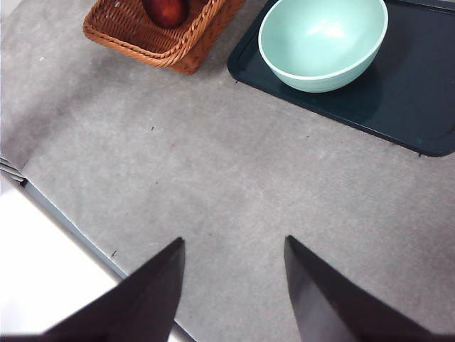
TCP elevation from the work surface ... 19 centimeters
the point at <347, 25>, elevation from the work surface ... 2 centimeters
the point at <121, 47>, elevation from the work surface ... 6 centimeters
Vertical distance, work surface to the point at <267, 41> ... 5 centimeters
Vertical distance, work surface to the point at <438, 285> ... 0 centimeters
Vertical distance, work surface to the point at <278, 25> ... 4 centimeters
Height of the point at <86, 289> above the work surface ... 0 centimeters
